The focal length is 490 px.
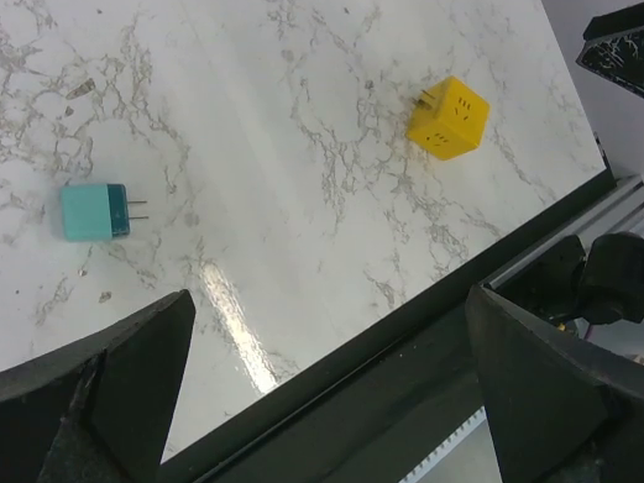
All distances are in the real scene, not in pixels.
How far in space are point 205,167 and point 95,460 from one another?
14.26 inches

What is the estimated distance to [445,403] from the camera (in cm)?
51.5

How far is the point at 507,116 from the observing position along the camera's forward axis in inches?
24.46

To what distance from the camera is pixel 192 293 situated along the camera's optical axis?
1.354ft

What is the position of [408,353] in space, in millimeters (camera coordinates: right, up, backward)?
(90, -117, -503)

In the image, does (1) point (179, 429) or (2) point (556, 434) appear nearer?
(2) point (556, 434)

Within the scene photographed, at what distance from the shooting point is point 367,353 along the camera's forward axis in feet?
1.604

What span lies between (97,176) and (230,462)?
0.262 meters

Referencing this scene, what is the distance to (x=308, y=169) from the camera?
0.478 metres

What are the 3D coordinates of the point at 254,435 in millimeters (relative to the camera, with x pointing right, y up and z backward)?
(-60, -171, -426)

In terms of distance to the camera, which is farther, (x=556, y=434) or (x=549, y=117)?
(x=549, y=117)

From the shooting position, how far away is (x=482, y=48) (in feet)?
2.019

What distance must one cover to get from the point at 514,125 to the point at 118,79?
0.477m

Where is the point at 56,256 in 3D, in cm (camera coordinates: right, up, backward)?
(-20.1, -1.1, -37.0)

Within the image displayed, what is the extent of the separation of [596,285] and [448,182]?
191 millimetres

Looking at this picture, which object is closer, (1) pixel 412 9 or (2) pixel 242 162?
(2) pixel 242 162

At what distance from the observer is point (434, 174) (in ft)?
1.810

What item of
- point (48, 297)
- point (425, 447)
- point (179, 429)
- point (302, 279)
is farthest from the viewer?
point (425, 447)

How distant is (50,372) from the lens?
0.086 metres

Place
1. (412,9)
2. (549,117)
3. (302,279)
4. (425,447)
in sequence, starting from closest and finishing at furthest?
(302,279) → (425,447) → (412,9) → (549,117)

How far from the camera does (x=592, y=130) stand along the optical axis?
2.504 ft

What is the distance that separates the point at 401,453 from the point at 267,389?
0.521 ft

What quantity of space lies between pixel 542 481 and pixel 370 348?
399 millimetres
